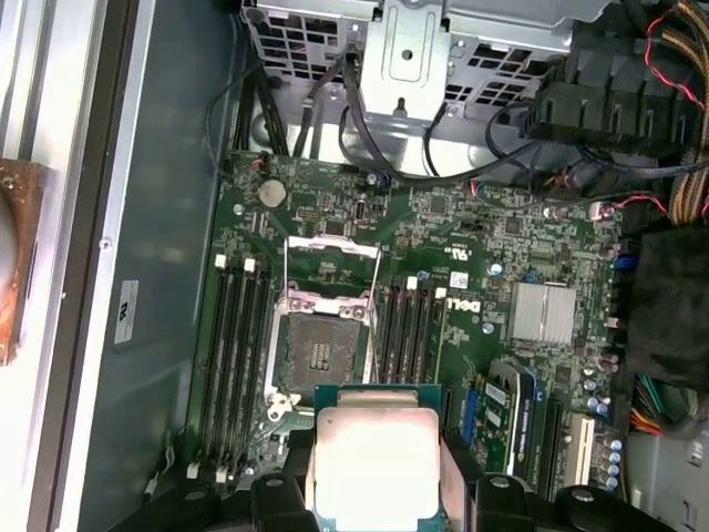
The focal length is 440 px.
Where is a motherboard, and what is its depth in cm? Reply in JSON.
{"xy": [348, 276], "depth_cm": 32.5}
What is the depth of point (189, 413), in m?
0.32
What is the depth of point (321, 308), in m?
0.32
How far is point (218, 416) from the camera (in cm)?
31.7
